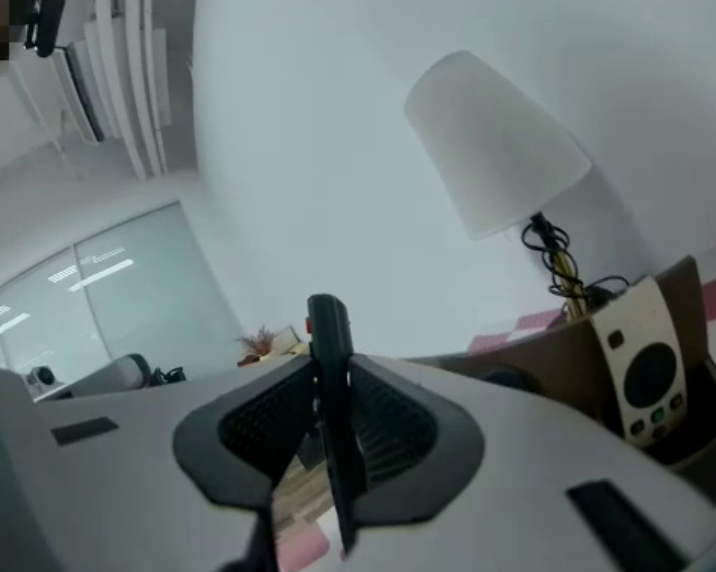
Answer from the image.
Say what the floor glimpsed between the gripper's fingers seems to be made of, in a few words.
Wood or wood-look planks

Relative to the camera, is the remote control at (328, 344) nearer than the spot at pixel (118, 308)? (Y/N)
Y

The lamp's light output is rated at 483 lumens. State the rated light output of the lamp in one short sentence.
The lamp is rated at 483 lumens.

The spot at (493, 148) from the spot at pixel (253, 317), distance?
1.95 m

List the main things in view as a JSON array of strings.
["gripper", "lamp", "black cable", "dark stick-like object", "cream panel with buttons", "brown holder", "dried plant", "glass panels", "wall"]

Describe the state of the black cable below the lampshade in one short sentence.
The black cable is coiled and tangled around the lamp's stem.

